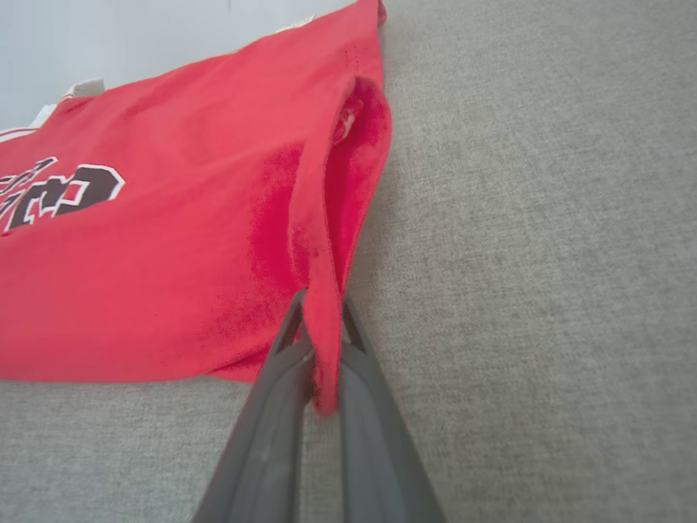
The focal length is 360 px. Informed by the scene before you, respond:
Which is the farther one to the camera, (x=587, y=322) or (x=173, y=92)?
(x=173, y=92)

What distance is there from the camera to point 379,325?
11.2 cm

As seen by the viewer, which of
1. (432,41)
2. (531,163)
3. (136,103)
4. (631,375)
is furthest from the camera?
(136,103)

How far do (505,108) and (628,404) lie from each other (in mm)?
118

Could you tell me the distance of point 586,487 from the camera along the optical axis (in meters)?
0.078

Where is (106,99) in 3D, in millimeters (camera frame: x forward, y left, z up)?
(267, 183, 123)

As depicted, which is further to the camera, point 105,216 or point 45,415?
point 105,216

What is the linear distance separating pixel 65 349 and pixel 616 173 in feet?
0.676

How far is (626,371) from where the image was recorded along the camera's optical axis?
89 mm

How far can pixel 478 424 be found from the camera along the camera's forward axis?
0.297 ft

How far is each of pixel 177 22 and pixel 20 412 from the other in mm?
468

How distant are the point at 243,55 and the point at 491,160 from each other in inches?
7.52

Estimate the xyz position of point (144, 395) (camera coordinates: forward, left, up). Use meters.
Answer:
(0.119, 0.072, -0.047)

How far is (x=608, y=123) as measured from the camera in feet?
0.444

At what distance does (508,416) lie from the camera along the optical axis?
9.0 cm

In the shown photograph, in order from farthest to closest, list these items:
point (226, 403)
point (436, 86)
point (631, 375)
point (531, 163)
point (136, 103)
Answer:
point (136, 103)
point (436, 86)
point (531, 163)
point (226, 403)
point (631, 375)

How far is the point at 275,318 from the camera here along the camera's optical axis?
11.3 centimetres

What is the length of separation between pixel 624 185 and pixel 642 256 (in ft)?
0.090

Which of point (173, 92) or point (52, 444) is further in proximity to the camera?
point (173, 92)

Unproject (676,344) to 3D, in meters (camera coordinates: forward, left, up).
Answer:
(0.090, -0.083, -0.021)

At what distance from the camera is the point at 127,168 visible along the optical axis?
0.190 meters

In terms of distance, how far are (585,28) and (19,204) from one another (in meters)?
0.319

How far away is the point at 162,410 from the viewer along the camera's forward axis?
114 mm
